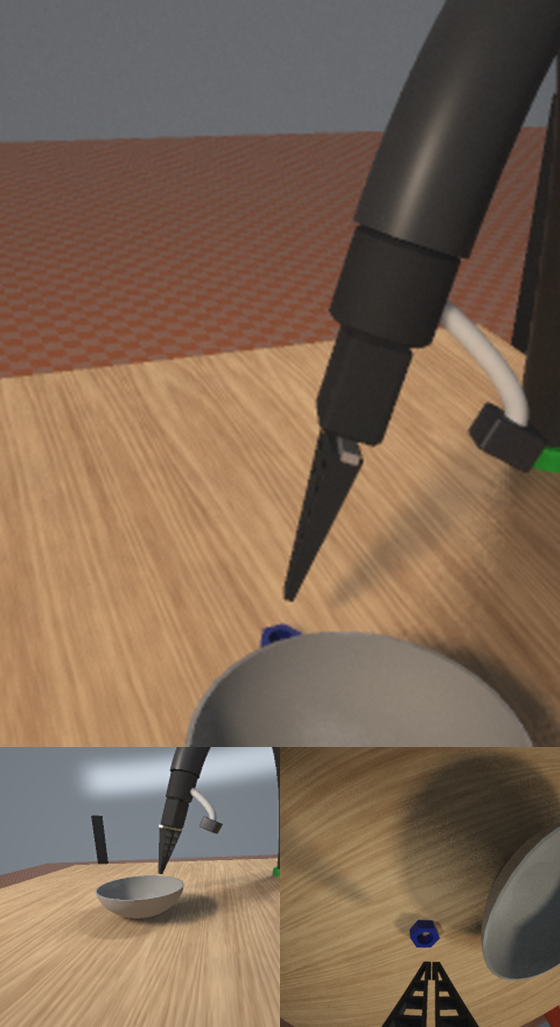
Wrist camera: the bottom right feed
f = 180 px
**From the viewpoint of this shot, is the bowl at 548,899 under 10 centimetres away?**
No.

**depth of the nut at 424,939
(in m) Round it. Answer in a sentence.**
The distance from the camera to the nut at 424,939 is 0.19 metres.

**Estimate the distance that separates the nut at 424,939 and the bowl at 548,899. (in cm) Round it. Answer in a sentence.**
In the real scene, the nut at 424,939 and the bowl at 548,899 are separated by 15 centimetres, point to point.

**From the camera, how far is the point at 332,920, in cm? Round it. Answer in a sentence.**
In camera coordinates, the point at 332,920 has a depth of 17 centimetres.

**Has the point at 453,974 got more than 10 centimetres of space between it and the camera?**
Yes.

